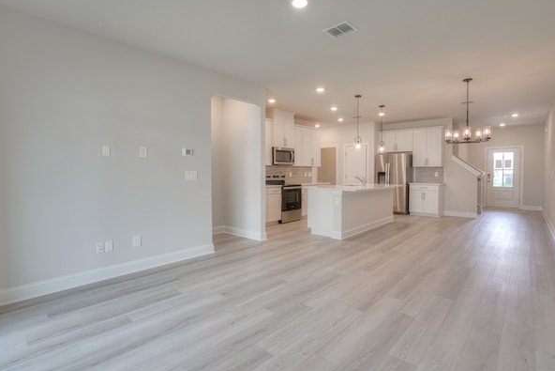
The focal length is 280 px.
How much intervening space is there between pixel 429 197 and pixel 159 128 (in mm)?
7261

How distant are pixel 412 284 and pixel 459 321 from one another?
31.6 inches

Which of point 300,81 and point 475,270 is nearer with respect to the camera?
point 475,270

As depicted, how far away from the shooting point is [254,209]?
527cm

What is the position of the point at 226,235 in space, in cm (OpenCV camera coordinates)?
(-102, 100, 566)

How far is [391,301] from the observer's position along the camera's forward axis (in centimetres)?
275

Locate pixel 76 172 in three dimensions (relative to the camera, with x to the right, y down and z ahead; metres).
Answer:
(-2.19, -0.14, 3.10)

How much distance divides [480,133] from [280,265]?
4.88m

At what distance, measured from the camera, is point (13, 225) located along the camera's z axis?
274 centimetres

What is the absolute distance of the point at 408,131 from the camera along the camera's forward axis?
8401mm

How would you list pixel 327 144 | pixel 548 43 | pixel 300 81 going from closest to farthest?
pixel 548 43
pixel 300 81
pixel 327 144

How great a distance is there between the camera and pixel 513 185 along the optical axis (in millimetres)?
9650

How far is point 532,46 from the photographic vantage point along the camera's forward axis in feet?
11.4

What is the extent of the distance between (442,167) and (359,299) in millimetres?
6957

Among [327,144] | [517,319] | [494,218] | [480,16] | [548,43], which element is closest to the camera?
[517,319]

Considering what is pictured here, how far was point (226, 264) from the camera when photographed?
3.85 metres

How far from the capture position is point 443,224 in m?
6.84

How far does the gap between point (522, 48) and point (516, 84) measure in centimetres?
177

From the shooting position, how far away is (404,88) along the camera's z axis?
5.21m

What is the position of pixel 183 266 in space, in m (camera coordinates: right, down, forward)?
(-1.26, 1.08, 3.77)

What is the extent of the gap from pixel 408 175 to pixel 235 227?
5448mm

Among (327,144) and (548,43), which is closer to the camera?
(548,43)

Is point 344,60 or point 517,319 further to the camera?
point 344,60
